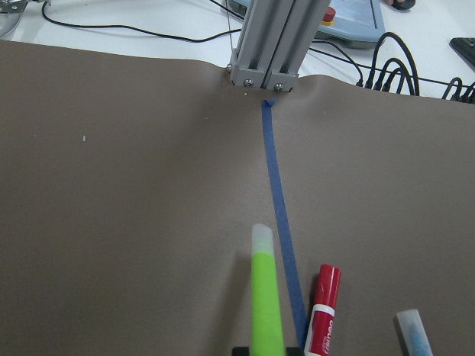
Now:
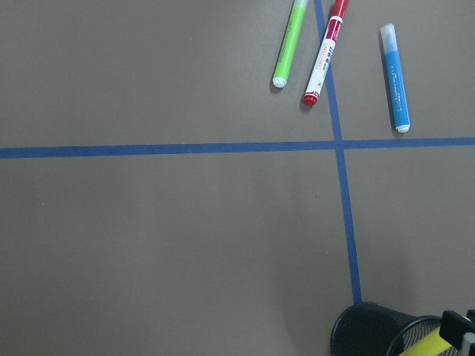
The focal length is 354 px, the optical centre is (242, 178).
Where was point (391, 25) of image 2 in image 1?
[415, 312]
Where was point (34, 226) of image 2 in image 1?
out of view
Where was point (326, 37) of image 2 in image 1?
[311, 350]
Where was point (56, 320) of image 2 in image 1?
out of view
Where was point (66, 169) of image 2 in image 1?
out of view
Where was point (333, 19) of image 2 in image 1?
[319, 310]
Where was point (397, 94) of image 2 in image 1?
out of view
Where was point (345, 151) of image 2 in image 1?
out of view
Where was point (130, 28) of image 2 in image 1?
out of view
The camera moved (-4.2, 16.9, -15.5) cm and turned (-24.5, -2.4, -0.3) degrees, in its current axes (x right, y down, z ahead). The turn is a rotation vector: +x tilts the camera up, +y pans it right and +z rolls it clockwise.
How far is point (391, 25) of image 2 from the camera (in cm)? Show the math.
In image 1: (415, 312)
Lens distortion: small
Corrected for the turn = (415, 312) rotated by (24.5, 2.4, 0.3) degrees = (422, 157)
Parallax in y = 157 − 25 = 132 px
Pixels from centre = 157 − 178 = -21 px
Depth = (focal length × move down − pixels from centre × move ahead) ÷ parallax = (354 × 16.9 − (-21) × (-15.5)) ÷ 132 = (5982.6 − 325.5) ÷ 132 = 5657.1 ÷ 132 = 42.9 cm
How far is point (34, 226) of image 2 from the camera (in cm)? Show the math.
In image 1: out of view, so can't triangulate
Estimated depth ≈ 32.3 cm
